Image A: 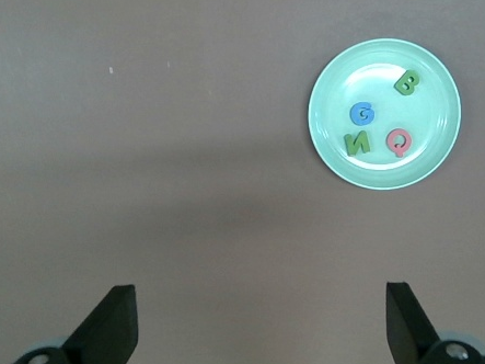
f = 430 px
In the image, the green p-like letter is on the right.
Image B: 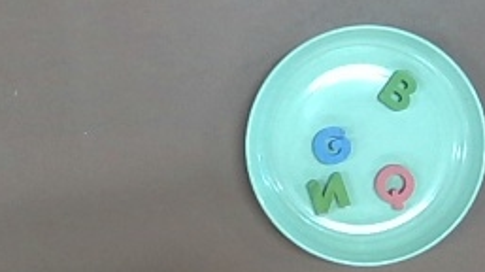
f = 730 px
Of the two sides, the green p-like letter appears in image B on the right.
